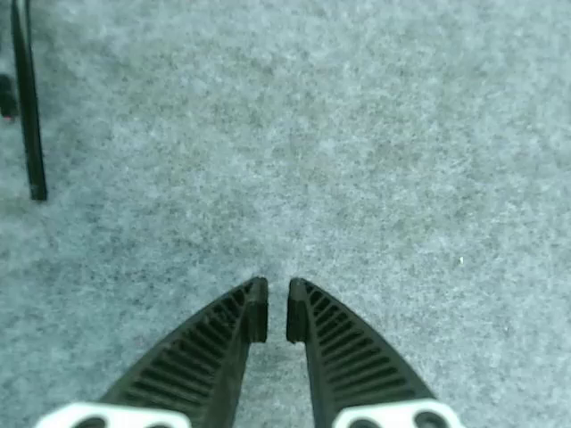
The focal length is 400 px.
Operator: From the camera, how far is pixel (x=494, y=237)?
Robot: Roughly 0.140 m from the viewpoint.
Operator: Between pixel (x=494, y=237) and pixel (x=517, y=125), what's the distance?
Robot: Estimated: 0.041 m.
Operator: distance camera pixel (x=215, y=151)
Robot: 0.139 m from the camera.
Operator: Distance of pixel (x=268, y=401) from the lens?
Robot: Estimated at 0.128 m.
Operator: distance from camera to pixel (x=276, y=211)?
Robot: About 0.137 m.
